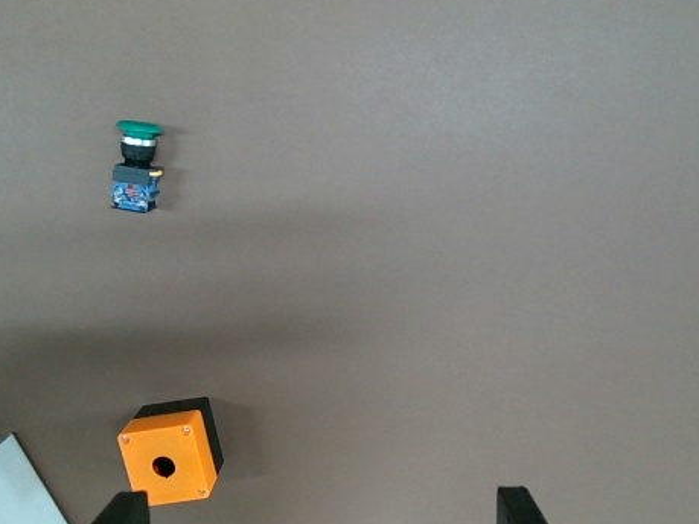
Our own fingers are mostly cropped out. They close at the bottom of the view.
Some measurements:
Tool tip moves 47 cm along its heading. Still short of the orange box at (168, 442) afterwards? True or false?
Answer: false
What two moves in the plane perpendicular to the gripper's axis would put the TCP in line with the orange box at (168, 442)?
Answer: left by 16.7 cm, then down by 13.1 cm
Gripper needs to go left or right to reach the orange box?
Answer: left
